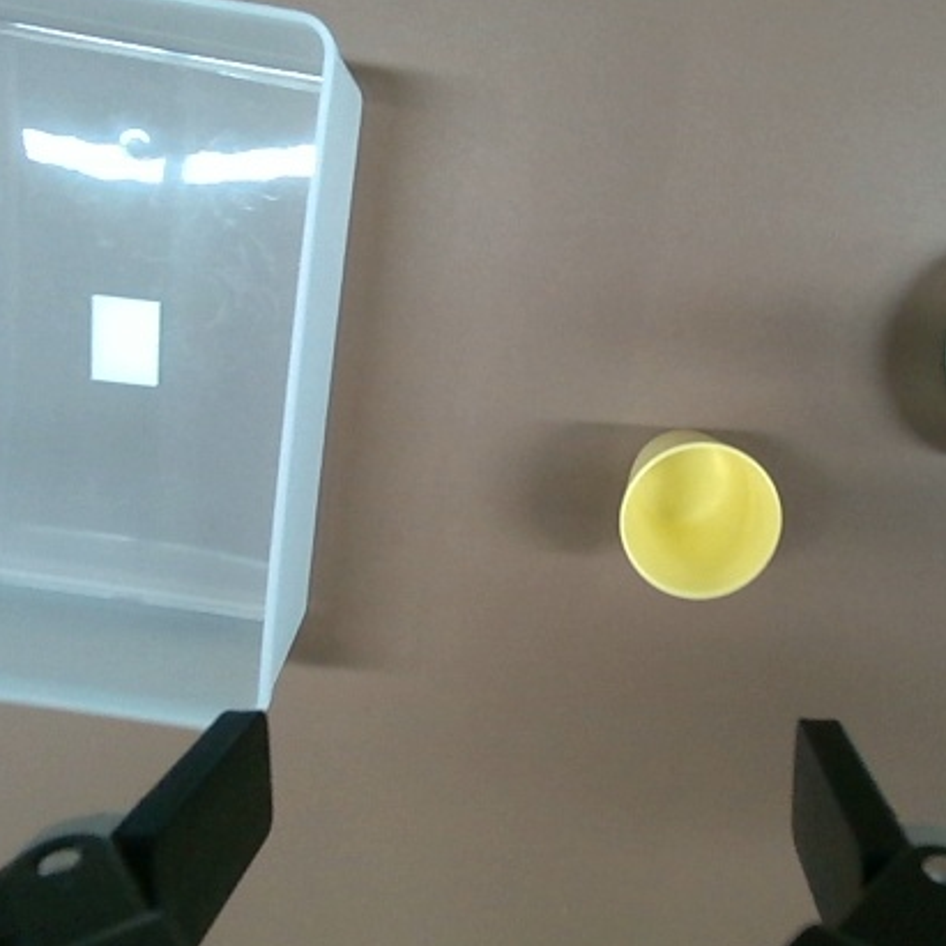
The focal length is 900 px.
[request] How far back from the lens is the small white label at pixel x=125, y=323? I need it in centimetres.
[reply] It's 47.3 centimetres away.
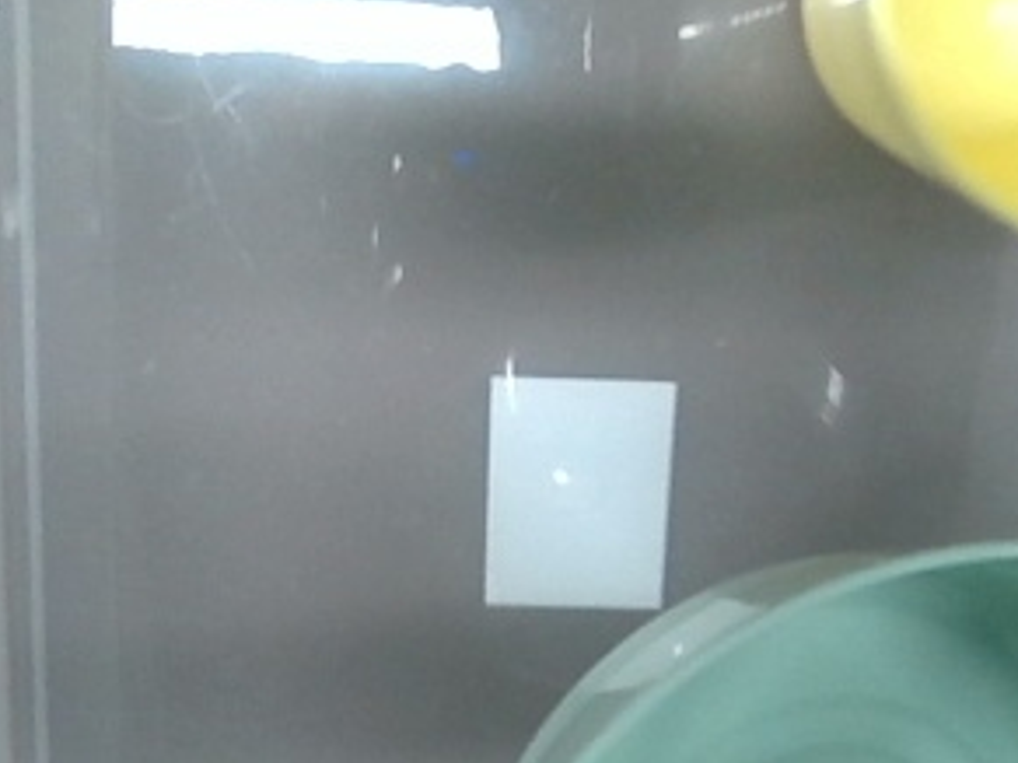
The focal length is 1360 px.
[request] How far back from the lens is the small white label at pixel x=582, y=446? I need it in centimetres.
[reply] It's 26.2 centimetres away.
